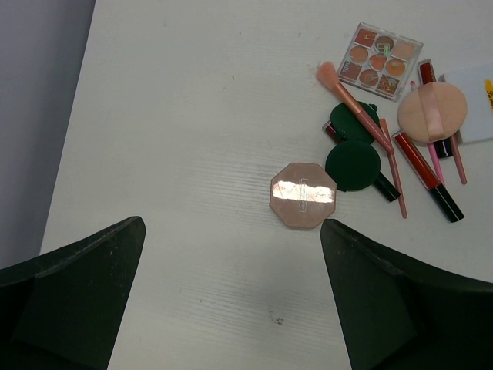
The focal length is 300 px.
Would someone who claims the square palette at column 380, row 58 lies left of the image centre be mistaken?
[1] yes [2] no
1
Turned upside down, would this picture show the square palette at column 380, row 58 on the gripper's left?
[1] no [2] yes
2
